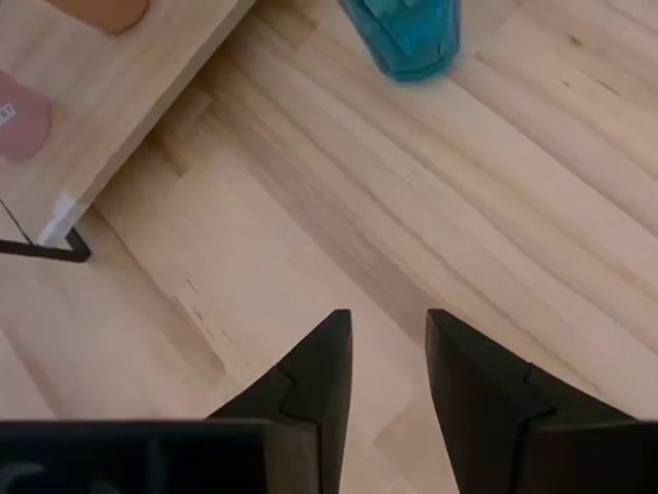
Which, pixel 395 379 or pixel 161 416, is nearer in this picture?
pixel 395 379

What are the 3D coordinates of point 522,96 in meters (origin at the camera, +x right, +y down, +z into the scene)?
(0.126, -0.098, 0.281)

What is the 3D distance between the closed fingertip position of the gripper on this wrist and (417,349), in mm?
180

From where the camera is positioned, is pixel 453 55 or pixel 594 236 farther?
pixel 453 55

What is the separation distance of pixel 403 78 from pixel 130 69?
203 millimetres

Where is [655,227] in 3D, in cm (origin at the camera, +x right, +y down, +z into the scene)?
(18.9, -1.2, 24.5)

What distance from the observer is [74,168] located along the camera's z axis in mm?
339

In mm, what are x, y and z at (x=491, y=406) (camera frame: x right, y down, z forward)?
(26, 25, 68)

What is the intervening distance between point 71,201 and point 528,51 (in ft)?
1.106

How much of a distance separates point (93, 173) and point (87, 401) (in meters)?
0.177

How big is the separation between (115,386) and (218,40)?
0.270m

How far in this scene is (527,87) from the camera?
28.1 cm

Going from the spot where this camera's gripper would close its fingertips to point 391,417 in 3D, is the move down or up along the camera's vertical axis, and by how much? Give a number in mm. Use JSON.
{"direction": "down", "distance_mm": 88}

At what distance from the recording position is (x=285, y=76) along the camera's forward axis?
34.1 centimetres

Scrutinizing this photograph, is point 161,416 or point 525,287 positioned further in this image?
point 161,416

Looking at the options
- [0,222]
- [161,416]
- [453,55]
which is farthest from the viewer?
[0,222]

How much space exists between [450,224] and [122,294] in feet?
0.850

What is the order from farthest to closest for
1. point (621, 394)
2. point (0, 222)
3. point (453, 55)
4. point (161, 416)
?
point (0, 222)
point (161, 416)
point (453, 55)
point (621, 394)

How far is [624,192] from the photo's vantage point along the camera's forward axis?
0.830 feet

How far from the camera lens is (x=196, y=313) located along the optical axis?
33.4 cm

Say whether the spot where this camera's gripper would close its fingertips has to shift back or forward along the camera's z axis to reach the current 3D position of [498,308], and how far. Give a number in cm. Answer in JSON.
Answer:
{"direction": "forward", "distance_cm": 15.7}

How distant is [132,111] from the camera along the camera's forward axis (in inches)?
12.99

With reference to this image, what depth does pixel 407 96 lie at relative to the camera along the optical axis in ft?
1.006

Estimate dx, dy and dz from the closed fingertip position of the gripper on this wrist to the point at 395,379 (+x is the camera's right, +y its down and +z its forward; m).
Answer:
(0.026, 0.065, 0.170)

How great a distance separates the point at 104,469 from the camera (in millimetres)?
37

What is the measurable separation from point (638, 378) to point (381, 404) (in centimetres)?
14.8

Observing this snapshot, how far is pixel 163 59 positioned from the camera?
32.8 centimetres
